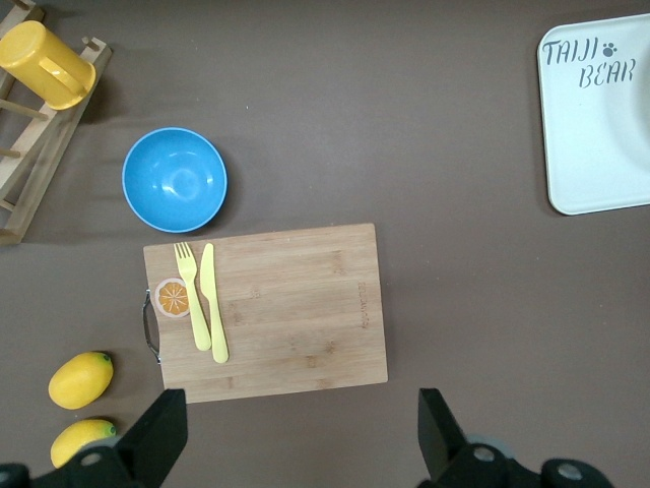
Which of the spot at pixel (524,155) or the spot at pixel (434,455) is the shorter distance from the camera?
the spot at pixel (434,455)
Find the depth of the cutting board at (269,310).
~564 mm
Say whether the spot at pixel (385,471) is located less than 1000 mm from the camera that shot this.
yes
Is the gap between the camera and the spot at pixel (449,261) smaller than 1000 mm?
yes
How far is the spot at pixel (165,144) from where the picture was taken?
~519 mm
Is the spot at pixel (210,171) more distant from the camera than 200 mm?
yes
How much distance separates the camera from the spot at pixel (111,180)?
~555 mm
